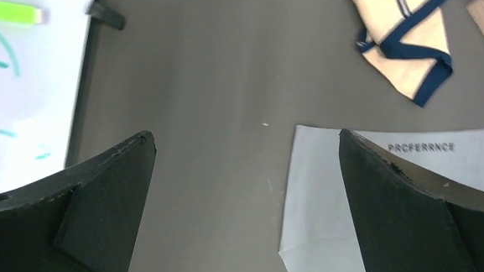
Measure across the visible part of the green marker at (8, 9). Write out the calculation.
Physical size ≈ 1.5 cm
Opposite edges: (7, 22), (10, 1)
Size in the image = √((10 - 7)² + (22 - 1)²) = 21 px
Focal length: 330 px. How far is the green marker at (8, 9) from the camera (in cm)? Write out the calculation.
Depth = focal length × physical size / size in the image = 330 × 1.5 / 21 = 23.6 cm
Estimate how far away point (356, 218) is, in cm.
12.5
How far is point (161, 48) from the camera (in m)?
0.315
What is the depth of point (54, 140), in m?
0.268
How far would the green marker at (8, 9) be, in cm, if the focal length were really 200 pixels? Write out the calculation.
Depth = focal length × physical size / size in the image = 200 × 1.5 / 21 = 14.3 cm
